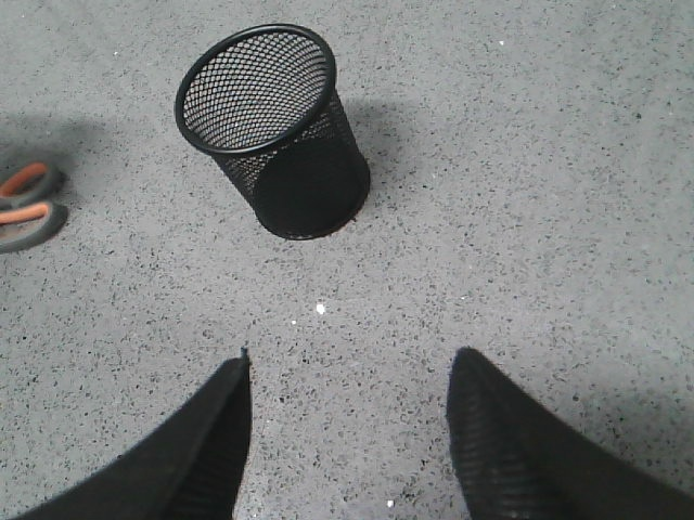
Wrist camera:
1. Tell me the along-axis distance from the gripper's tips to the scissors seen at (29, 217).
around 0.292 m
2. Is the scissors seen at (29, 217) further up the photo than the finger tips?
yes
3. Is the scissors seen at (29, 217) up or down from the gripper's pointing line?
down
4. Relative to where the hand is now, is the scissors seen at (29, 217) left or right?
left
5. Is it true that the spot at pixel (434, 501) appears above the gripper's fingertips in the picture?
no
